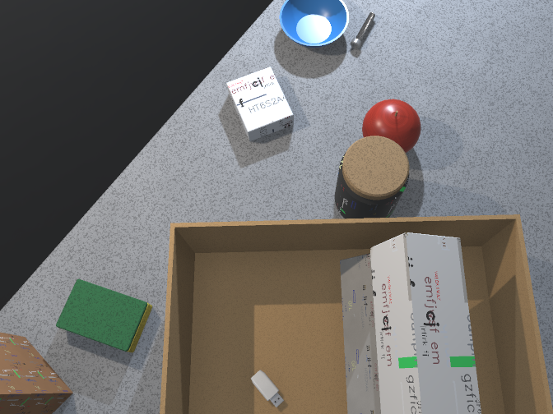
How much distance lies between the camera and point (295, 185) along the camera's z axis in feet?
2.363

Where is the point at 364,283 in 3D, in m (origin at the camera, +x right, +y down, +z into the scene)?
(0.101, 0.087, 0.601)

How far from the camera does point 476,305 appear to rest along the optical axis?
65.4 cm

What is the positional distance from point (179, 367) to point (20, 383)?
0.159 meters

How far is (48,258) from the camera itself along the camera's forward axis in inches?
27.66

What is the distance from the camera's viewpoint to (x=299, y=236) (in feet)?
2.040

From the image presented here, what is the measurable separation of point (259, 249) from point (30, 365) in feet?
0.962

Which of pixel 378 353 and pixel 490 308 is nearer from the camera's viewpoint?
pixel 378 353

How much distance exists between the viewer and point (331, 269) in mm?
677

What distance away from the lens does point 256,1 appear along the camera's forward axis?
1466 millimetres

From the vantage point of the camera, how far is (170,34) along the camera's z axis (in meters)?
1.223

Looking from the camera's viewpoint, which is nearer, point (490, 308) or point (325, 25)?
point (490, 308)

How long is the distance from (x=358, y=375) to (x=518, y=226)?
9.37 inches

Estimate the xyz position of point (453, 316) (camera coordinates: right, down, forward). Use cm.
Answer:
(17.2, 10.7, 51.2)

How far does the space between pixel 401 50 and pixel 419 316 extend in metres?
0.443

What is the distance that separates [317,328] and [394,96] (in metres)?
0.346

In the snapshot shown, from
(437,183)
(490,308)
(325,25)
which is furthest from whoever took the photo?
(325,25)

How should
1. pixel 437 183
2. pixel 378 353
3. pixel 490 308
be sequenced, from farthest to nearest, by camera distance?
pixel 437 183
pixel 490 308
pixel 378 353

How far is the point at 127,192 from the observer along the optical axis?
2.387ft

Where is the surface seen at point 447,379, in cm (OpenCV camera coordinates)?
(15.8, 16.1, 48.8)

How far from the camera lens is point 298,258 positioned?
68.4 centimetres

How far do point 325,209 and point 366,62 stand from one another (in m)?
0.237

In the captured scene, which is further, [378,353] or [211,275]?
[211,275]
